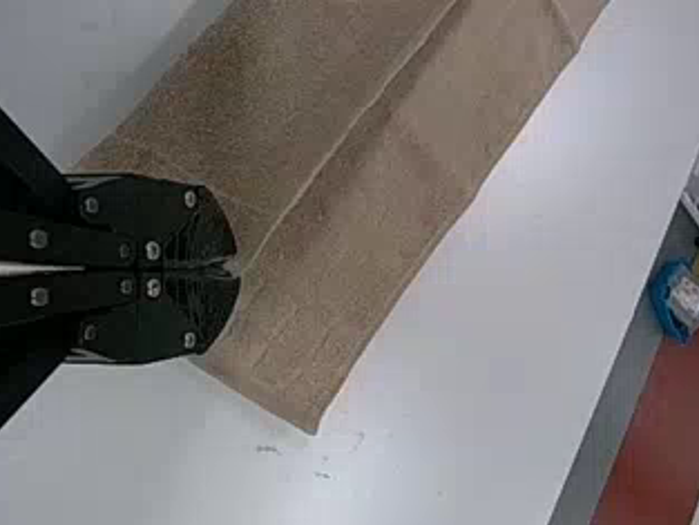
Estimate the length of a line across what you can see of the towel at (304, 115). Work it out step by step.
True size: about 20.8 cm
Endpoints: (195, 40), (454, 219)
Size in pixels = sqrt((454 - 195)^2 + (219 - 40)^2) = 315 px
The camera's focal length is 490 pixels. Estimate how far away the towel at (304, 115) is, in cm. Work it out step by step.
Distance = focal length * true size / size in pixels = 490 * 20.8 / 315 = 32.4 cm
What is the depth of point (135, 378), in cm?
27.3
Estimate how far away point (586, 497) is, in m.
1.896
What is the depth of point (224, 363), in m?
0.288
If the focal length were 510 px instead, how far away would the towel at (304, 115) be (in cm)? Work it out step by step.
Distance = focal length * true size / size in pixels = 510 * 20.8 / 315 = 33.7 cm
